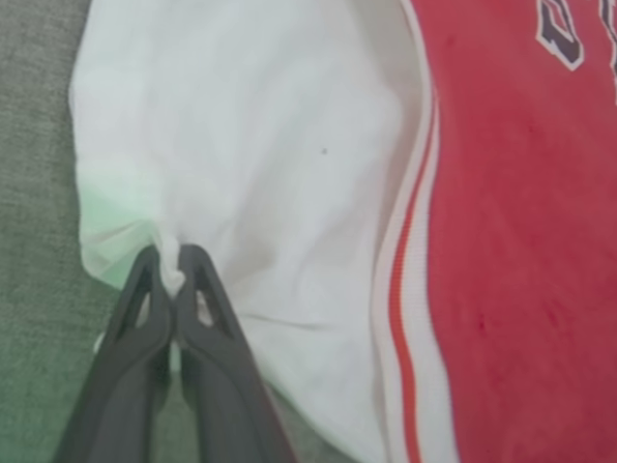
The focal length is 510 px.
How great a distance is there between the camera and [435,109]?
157 millimetres

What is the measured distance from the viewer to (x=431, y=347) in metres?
0.14

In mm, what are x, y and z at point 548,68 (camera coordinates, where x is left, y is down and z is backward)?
(-82, -57, -194)

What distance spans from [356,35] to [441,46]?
3.1 centimetres

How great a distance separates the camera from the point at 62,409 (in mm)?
102

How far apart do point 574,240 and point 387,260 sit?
8.1 cm

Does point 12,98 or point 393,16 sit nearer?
point 12,98

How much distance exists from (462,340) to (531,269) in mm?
38

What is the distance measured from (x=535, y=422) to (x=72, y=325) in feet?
0.43

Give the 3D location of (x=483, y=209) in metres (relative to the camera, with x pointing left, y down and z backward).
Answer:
(-0.050, -0.007, -0.167)

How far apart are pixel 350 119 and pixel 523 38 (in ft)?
0.28

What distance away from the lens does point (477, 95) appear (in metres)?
0.17

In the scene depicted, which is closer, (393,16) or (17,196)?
(17,196)

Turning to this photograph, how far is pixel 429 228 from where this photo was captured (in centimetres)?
15.1

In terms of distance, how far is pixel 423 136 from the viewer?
15.3 cm

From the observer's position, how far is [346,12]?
0.15 m

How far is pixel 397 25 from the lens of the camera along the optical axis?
15.5 cm

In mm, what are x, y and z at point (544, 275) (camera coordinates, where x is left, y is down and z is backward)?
(-70, 12, -178)

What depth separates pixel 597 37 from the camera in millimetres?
217

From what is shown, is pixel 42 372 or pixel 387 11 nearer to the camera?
pixel 42 372

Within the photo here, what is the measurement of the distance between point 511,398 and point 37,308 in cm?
12.9
